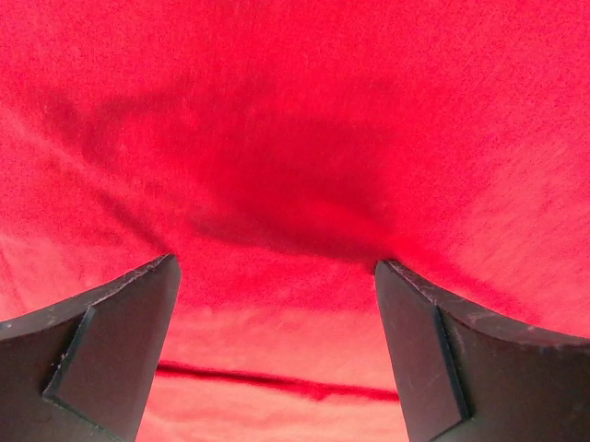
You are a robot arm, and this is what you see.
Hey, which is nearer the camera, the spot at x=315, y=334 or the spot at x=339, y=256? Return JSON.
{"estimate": "spot at x=339, y=256"}
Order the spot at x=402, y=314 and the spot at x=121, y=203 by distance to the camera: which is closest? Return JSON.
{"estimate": "spot at x=402, y=314"}
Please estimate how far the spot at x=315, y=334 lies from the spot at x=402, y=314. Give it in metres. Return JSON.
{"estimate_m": 0.075}
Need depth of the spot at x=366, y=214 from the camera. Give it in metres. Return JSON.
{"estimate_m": 0.133}
